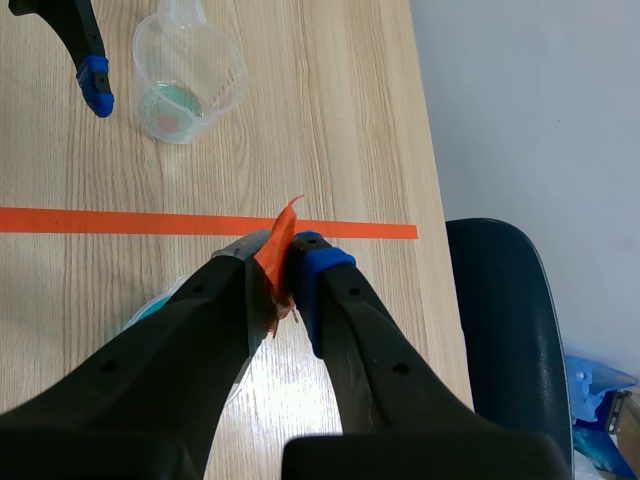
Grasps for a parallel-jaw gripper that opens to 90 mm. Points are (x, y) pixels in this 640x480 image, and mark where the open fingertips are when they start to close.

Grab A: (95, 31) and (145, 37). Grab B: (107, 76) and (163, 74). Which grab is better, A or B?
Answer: B

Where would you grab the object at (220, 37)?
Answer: [[198, 72], [249, 69]]

